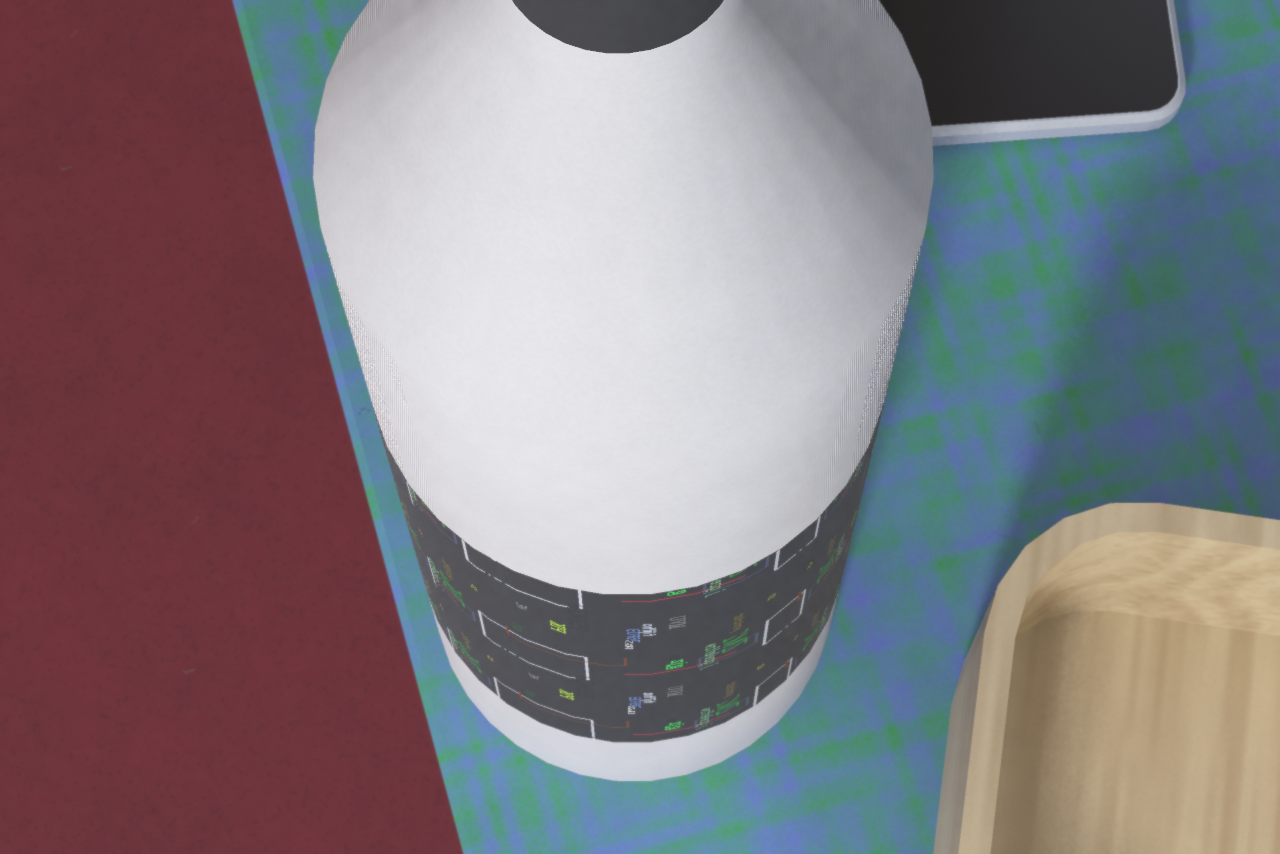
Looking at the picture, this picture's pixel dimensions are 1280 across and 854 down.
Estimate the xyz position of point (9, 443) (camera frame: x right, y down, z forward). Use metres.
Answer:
(-0.350, 0.009, 1.560)

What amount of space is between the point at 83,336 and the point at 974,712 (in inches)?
43.54

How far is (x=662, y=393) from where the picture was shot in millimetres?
378

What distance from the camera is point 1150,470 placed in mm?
627

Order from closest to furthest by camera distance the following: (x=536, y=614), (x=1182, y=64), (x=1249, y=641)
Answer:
(x=536, y=614) < (x=1249, y=641) < (x=1182, y=64)

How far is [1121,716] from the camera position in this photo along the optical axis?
606mm

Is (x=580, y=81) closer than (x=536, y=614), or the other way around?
(x=580, y=81)

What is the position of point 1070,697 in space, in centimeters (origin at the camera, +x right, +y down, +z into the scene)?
(9.3, 5.8, 60.8)

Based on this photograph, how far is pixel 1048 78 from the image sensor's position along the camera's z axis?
2.127ft

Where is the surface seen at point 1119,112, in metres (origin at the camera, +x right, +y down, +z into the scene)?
(0.110, -0.072, 0.645)

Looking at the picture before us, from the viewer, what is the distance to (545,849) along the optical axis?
0.601 meters

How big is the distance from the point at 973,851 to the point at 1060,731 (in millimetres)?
76

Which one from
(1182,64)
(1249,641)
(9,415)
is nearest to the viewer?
(1249,641)

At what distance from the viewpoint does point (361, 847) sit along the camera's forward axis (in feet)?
4.881

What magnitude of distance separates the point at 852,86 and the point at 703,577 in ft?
0.354

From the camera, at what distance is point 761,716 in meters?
0.587

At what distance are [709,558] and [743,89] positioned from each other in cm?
11.3

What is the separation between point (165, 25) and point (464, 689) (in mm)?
1096

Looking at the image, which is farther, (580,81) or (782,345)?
(782,345)

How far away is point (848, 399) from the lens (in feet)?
1.347

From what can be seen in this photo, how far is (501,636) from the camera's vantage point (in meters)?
0.512

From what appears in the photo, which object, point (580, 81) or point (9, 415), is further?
point (9, 415)

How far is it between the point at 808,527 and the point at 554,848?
16.4cm
